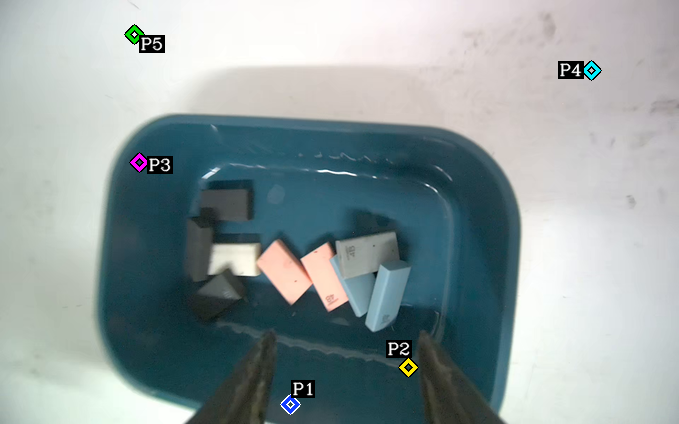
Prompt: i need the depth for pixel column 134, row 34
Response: 9 in

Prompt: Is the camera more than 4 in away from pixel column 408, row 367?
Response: Yes

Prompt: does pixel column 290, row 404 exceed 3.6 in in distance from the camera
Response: Yes

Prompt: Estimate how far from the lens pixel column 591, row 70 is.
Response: 7 in

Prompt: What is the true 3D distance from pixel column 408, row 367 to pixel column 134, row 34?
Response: 15 in

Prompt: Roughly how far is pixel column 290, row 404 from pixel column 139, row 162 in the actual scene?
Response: 7 in

